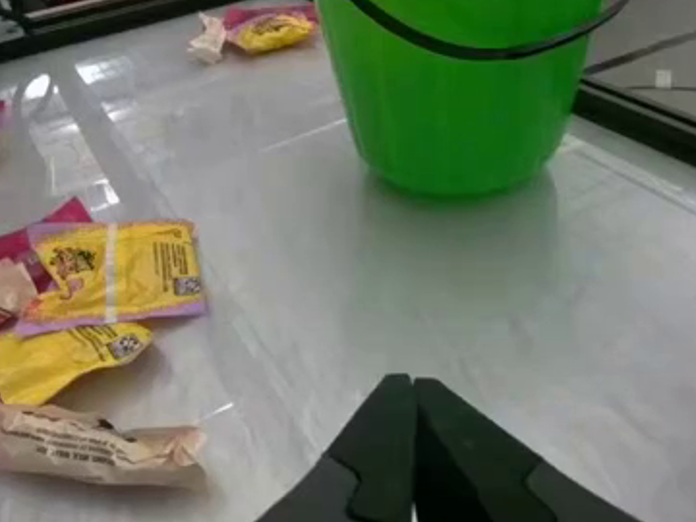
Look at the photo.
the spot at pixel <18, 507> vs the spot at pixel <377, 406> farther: spot at pixel <18, 507>
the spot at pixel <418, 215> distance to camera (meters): 0.330
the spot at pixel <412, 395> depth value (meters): 0.095
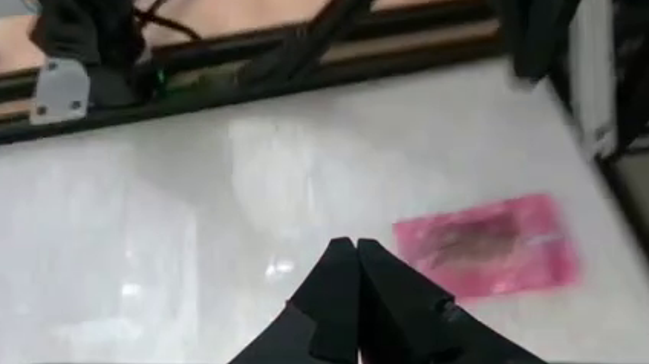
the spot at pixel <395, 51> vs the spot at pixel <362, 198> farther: spot at pixel <395, 51>
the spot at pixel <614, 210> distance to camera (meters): 0.342
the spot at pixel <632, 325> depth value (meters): 0.303
